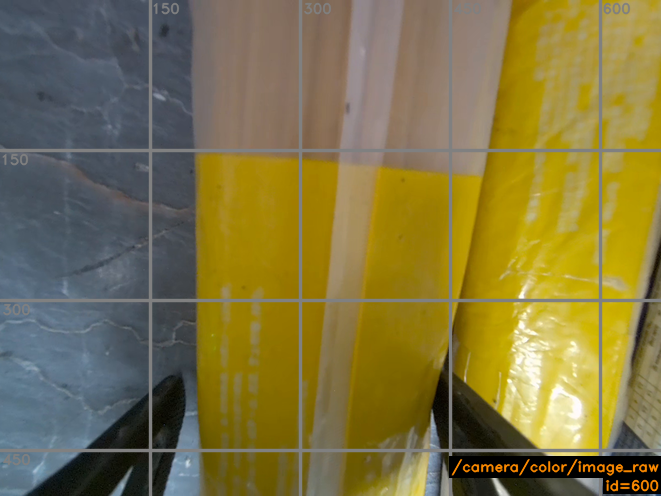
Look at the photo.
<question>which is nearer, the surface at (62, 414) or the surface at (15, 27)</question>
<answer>the surface at (15, 27)</answer>
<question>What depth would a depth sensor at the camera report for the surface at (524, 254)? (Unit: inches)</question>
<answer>3.4 inches</answer>
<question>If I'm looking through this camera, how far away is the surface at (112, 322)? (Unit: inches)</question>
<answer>3.2 inches</answer>
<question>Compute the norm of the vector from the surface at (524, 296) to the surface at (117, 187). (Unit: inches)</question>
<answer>4.8 inches</answer>
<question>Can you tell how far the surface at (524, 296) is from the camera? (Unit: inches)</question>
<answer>3.4 inches</answer>
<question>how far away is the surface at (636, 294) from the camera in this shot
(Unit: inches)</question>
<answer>3.5 inches</answer>
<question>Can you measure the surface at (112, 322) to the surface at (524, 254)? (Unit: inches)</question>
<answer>5.0 inches</answer>
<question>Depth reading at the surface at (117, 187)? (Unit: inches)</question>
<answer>2.9 inches</answer>
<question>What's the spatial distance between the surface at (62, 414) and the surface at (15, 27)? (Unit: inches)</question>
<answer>4.1 inches</answer>
